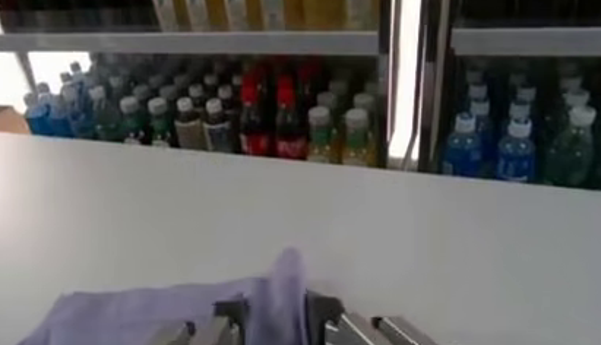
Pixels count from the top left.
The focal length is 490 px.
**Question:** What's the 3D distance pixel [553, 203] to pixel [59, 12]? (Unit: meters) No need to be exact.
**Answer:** 1.01 meters.

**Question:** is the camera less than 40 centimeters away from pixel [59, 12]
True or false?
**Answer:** False.

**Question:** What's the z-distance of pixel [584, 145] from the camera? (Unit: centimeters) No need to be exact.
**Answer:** 77 centimeters.

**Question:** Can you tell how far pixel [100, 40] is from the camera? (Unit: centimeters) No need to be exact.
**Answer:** 96 centimeters.

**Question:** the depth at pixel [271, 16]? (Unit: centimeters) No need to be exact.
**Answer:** 84 centimeters.

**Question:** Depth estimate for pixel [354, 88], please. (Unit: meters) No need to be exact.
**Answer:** 1.00 meters.

